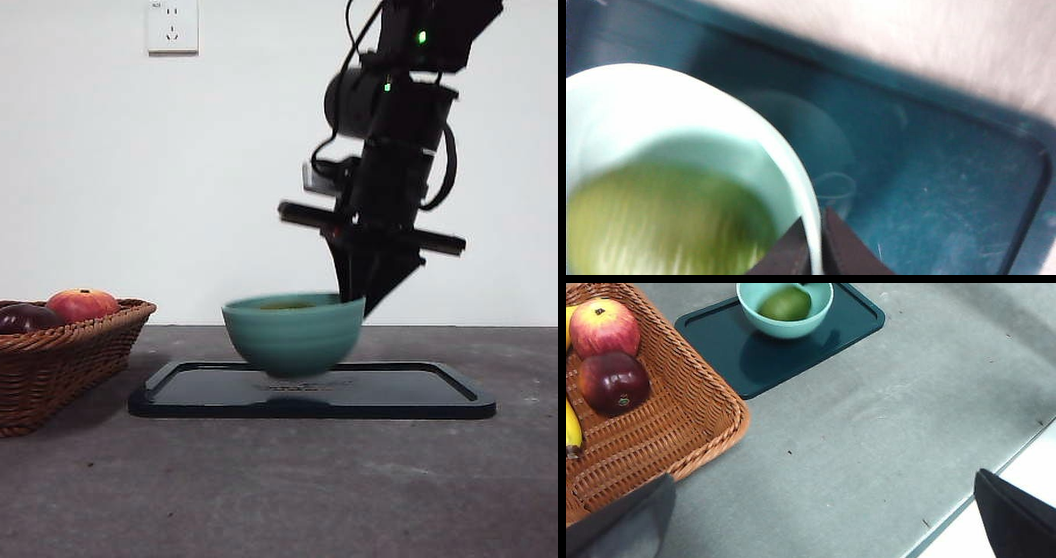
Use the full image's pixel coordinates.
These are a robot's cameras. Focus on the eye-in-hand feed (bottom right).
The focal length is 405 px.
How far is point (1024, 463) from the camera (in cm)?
47.6
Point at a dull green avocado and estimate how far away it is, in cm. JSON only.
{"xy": [785, 304], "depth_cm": 52.6}
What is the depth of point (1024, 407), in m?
0.53
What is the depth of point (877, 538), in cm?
39.6
